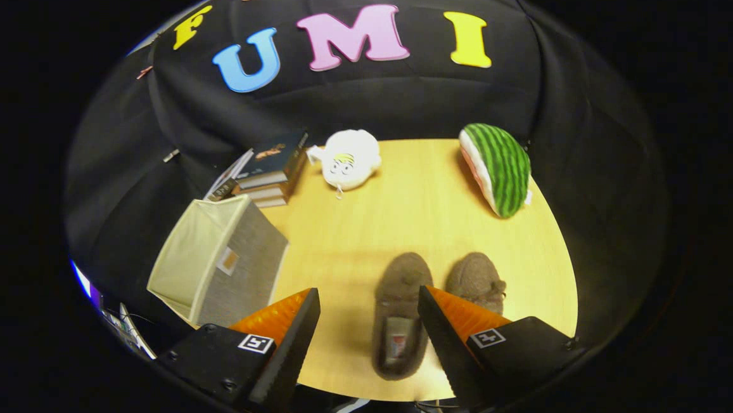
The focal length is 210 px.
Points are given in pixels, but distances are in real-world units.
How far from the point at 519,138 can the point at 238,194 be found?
113.6 centimetres

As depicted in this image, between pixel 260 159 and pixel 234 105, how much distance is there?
1.537 ft

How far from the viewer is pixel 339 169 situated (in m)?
0.488

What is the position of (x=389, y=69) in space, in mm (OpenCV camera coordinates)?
(80, -546, 570)

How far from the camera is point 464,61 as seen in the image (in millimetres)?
499

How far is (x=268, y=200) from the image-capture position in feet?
1.727

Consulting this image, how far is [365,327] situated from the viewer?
284 mm

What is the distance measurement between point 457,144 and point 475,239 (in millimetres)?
421

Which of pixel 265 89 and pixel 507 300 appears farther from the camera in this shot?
pixel 265 89

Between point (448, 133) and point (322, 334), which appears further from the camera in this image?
point (448, 133)

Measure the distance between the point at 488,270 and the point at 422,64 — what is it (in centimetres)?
73.1

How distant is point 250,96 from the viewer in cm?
65.2

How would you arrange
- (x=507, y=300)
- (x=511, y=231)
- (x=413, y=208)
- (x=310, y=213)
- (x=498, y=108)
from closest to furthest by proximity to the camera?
(x=507, y=300)
(x=511, y=231)
(x=413, y=208)
(x=310, y=213)
(x=498, y=108)

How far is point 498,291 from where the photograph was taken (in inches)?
8.52

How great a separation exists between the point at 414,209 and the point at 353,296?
0.243 metres

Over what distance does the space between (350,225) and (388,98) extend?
21.86 inches

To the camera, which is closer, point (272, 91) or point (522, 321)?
point (522, 321)

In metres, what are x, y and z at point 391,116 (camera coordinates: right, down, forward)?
(0.096, -0.393, 0.721)

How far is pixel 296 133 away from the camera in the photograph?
62.9 cm

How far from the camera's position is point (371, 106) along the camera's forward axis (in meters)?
0.696

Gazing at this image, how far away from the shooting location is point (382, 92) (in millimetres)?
646

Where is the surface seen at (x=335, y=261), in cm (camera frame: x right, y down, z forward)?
(-6.1, 12.2, 39.0)

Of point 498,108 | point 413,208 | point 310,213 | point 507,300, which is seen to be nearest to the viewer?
point 507,300
